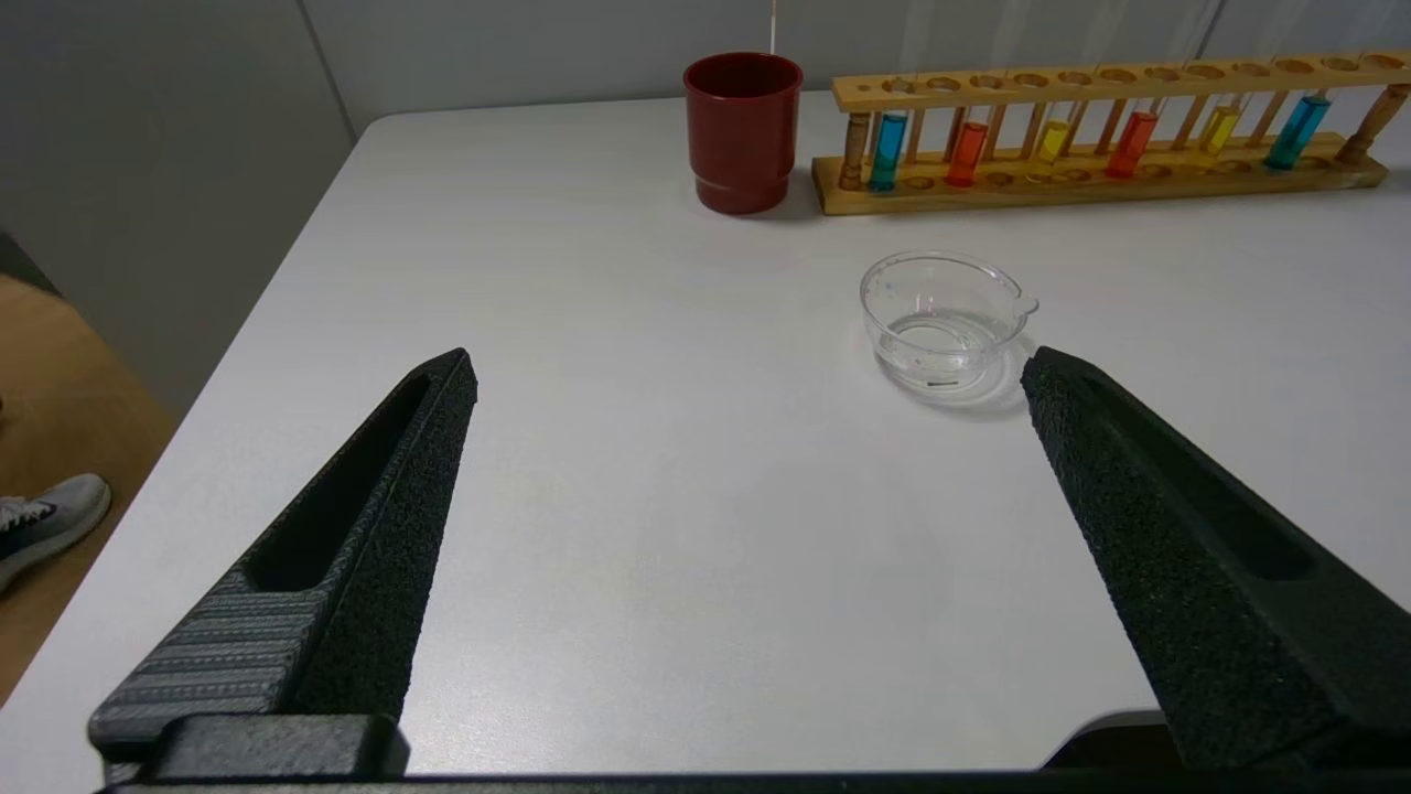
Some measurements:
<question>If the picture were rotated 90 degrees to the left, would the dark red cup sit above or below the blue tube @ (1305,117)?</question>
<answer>Below</answer>
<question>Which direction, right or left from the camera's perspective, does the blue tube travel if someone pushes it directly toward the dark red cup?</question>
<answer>Left</answer>
